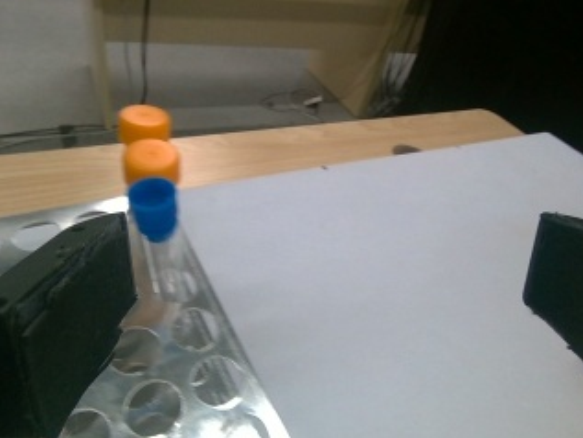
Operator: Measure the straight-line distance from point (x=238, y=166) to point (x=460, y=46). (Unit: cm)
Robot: In the real scene, point (x=238, y=166) and point (x=460, y=46) are separated by 122.7 cm, point to point.
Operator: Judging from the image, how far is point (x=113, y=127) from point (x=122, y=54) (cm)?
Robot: The distance of point (x=113, y=127) from point (x=122, y=54) is about 28.5 cm.
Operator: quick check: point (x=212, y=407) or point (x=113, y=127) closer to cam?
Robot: Looking at point (x=212, y=407) and point (x=113, y=127), the camera sits closer to point (x=212, y=407).
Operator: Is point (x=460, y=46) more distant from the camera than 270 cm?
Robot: No
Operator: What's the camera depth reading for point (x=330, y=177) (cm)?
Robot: The distance between the lens and point (x=330, y=177) is 38.6 cm.
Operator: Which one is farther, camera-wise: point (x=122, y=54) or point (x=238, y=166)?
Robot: In terms of distance to the camera, between point (x=122, y=54) and point (x=238, y=166) the larger belongs to point (x=122, y=54).
